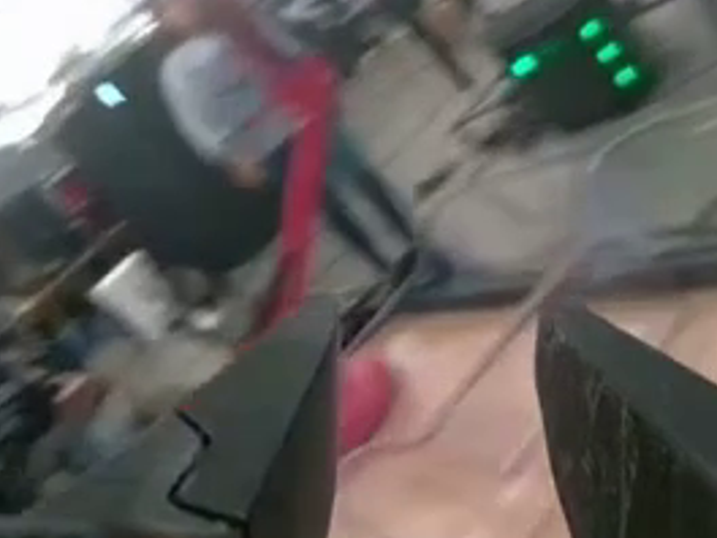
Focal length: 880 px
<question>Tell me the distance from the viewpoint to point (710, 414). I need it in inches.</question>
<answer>Roughly 2.9 in.</answer>
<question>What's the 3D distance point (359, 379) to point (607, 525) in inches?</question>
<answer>Roughly 24.2 in.</answer>
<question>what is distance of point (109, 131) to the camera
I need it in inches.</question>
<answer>Roughly 159.7 in.</answer>
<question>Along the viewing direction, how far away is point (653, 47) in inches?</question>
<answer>Roughly 127.1 in.</answer>
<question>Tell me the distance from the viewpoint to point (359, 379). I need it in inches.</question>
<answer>Roughly 27.7 in.</answer>
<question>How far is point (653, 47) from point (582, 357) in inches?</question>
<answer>Roughly 134.8 in.</answer>
